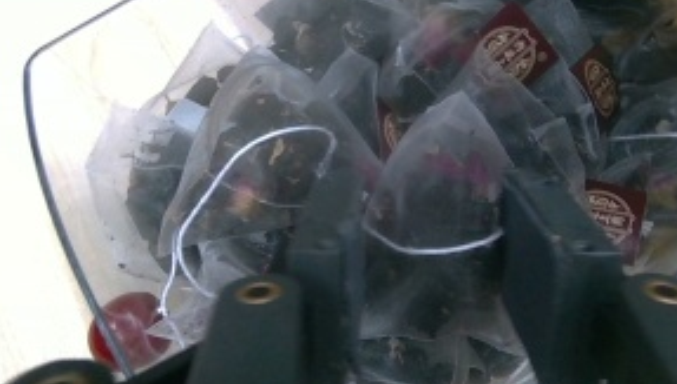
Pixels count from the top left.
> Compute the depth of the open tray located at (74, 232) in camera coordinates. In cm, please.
16.9 cm
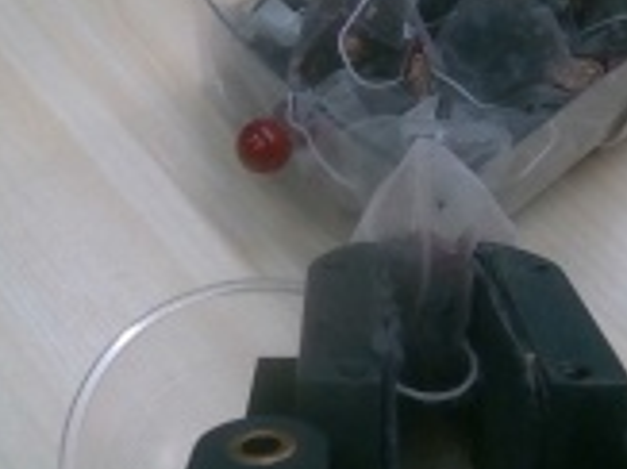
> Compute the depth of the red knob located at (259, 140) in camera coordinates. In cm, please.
25.9 cm
